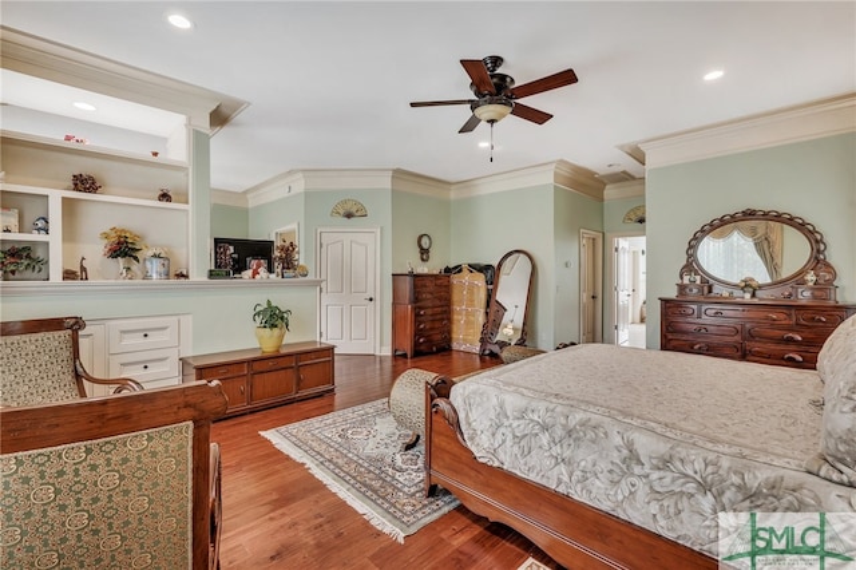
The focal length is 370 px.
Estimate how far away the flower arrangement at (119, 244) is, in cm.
303.9
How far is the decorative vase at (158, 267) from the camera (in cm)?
325.0
